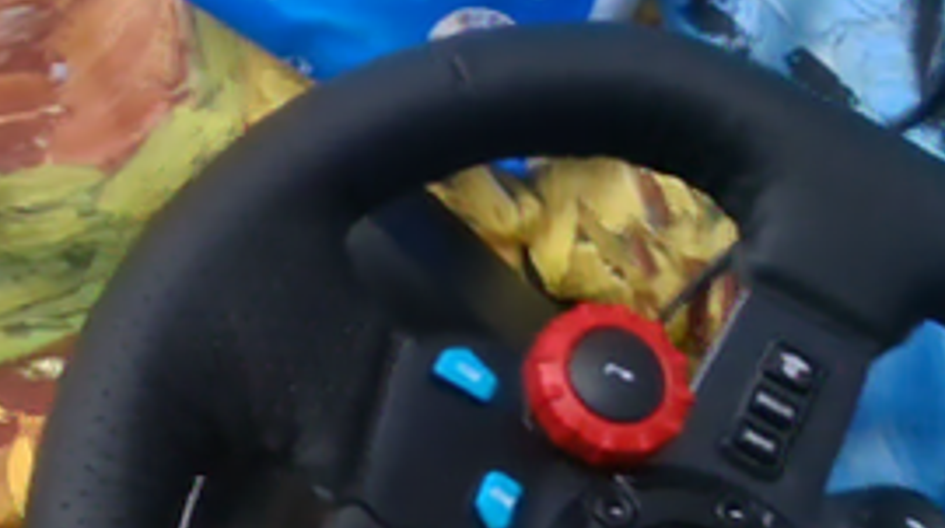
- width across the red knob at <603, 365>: 3.6 cm
